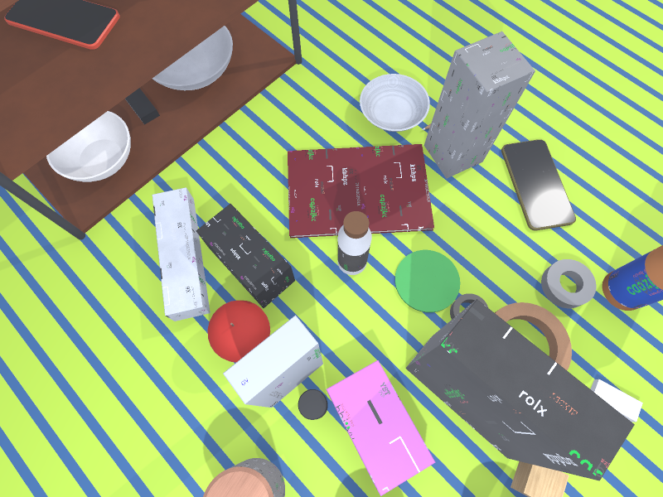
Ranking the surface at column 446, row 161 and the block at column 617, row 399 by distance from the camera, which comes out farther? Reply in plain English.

The surface at column 446, row 161 is more distant.

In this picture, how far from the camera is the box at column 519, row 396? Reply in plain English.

Depth: 0.382 m.

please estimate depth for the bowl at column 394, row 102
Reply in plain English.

I'd say 0.741 m.

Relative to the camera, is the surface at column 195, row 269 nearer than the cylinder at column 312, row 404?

no

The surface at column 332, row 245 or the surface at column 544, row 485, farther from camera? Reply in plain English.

The surface at column 332, row 245 is further away.

